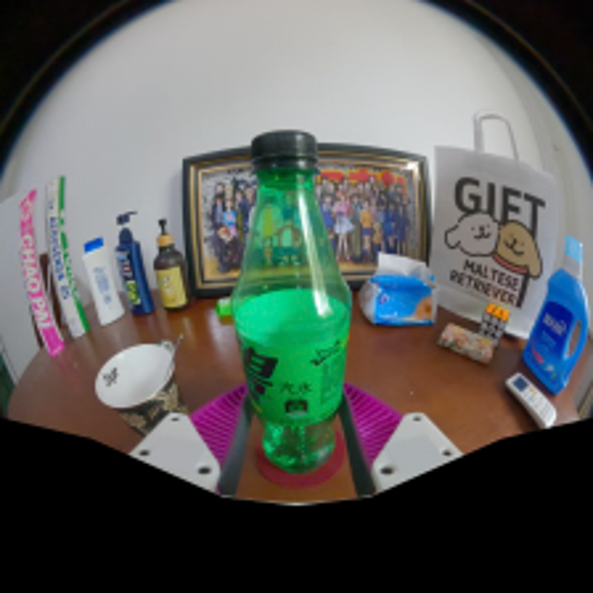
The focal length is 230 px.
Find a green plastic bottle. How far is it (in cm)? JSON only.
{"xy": [292, 300], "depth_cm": 10.0}
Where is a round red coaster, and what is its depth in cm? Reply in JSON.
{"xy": [329, 467], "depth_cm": 17.2}
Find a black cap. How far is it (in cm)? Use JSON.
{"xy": [292, 149], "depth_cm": 8.4}
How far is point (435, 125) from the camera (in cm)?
45.2
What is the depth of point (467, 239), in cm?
36.0
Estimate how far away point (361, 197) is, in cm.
50.3
